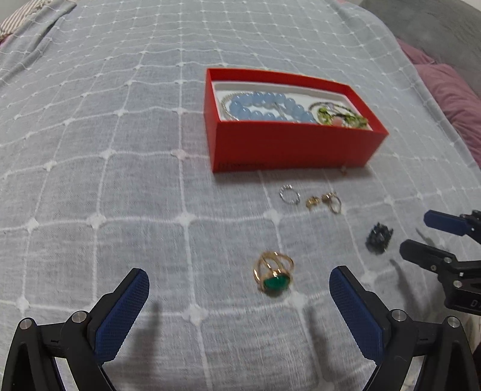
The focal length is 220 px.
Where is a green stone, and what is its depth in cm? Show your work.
Pixel: (279, 283)
Edge pixels: (265, 288), (290, 278)
Span in pixels = sqrt((290 - 265)^2 + (288 - 278)^2) = 27 px
Actual span: about 1.7 cm
Distance from the camera = focal length * actual span / span in pixels = 220 * 1.7 / 27 = 13.9 cm
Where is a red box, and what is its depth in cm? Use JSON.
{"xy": [239, 146], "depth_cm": 16.5}
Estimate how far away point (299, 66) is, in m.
0.36
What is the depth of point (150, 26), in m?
0.42
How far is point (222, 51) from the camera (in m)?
0.35
